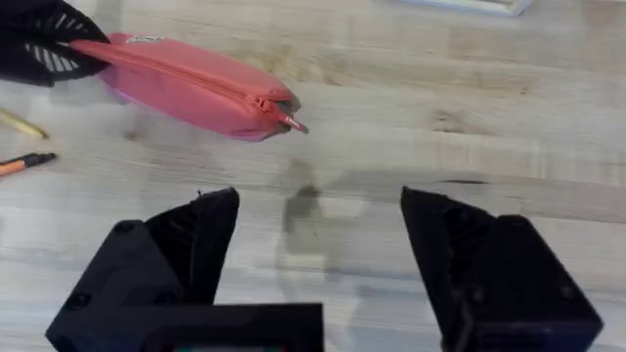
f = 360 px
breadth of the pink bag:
79 mm.
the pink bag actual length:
224 mm.
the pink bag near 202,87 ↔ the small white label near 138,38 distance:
93 mm.
